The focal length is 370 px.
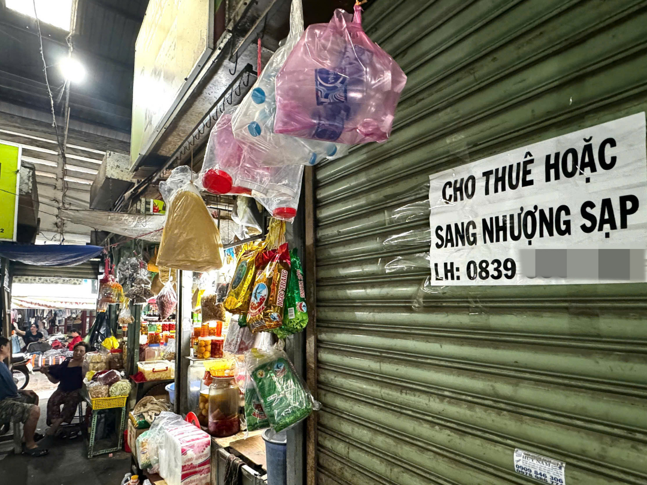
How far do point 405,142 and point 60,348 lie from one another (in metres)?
19.8

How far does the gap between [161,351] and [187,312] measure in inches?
161

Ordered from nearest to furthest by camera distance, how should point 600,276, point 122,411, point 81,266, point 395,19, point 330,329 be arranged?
point 600,276, point 395,19, point 330,329, point 122,411, point 81,266

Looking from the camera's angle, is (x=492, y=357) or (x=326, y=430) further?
(x=326, y=430)

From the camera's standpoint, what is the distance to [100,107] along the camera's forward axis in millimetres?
7277

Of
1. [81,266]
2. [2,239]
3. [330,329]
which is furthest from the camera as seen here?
[81,266]

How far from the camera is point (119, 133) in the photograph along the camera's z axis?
8045mm

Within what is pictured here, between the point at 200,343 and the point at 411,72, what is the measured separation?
4159 millimetres

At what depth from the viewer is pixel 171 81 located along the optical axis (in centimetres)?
294

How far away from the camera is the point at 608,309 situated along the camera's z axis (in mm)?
1042

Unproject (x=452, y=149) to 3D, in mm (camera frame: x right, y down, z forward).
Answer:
(506, -366, 1482)

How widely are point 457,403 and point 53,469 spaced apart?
771 cm

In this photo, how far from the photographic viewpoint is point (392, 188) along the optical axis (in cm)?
173

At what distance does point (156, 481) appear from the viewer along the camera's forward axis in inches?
146

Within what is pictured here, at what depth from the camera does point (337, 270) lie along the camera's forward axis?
2.04 meters

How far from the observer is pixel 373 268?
1.79 metres

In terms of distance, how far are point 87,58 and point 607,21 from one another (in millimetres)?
7571

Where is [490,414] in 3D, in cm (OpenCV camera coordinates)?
(57, 58, 128)

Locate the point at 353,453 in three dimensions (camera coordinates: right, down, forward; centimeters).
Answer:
(15, 105, 184)

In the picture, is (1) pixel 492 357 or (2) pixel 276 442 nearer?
(1) pixel 492 357

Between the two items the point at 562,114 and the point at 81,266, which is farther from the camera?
the point at 81,266

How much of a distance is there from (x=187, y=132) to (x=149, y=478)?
3.64m

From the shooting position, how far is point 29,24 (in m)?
5.43
